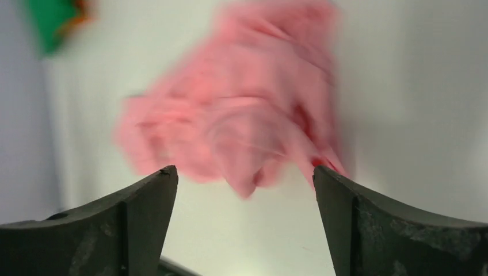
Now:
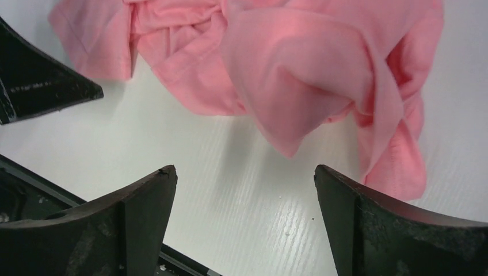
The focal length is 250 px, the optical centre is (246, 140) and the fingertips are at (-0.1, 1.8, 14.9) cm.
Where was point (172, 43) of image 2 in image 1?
[174, 138]
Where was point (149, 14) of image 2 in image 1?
[159, 125]
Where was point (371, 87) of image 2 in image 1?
[287, 139]
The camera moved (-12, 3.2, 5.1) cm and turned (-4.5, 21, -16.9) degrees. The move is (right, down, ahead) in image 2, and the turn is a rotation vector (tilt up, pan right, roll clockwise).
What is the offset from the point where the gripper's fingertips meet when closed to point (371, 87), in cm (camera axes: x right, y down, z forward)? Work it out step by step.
In image 1: (287, 139)
Lens distortion: small
Corrected for the turn = (287, 139) rotated by (4.5, -21, 16.9) degrees = (197, 118)
Disparity in x = 197 - 371 = -174 px
Pixels from centre = 197 - 246 = -49 px
Depth = (focal length * move right - pixels from centre * move ahead) / disparity = (250 * (-12) - (-49) * 5.1) / (-174) = (-3000 - (-249.9)) / (-174) = -2750.1 / (-174) = 15.8 cm
Right of the camera = (x - centre x) * depth / focal length = (371 - 246) * 15.8 / 250 = 7.9 cm
Down from the camera = (y - centre y) * depth / focal length = (87 - 140) * 15.8 / 250 = -3.3 cm
Offset = (right, down, depth) - fingertips = (7.9, -3.3, 15.8) - (-0.1, 1.8, 14.9) = (8.0, -5.1, 0.9) cm
Is that point where the fingertips would close? no
